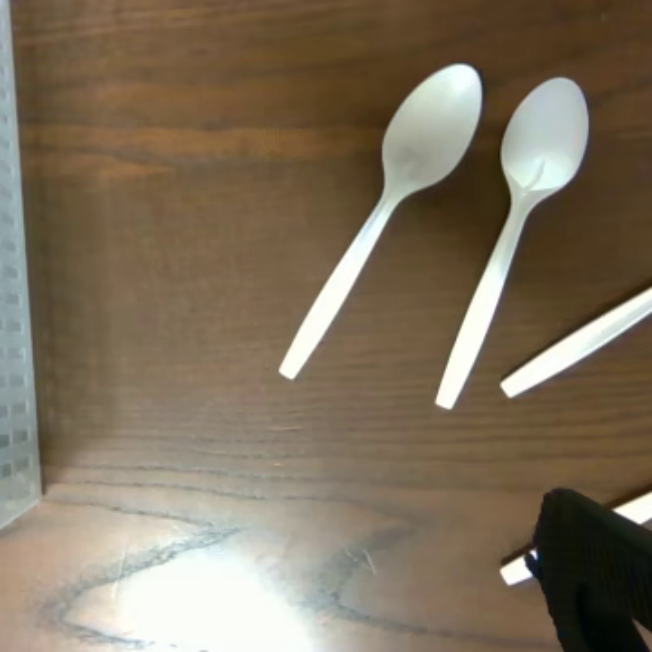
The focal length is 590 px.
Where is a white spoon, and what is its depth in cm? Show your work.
Pixel: (437, 116)
Edges: (284, 376), (470, 65)
Apparent span = √((470 − 284)² + (376 − 65)²) = 362 px
Physical span ≈ 17.0 cm
Depth = focal length × physical span ÷ apparent span = 590 × 17.0 ÷ 362 = 27.7 cm
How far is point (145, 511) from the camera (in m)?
0.295
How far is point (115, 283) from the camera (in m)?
0.304
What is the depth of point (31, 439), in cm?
29.3
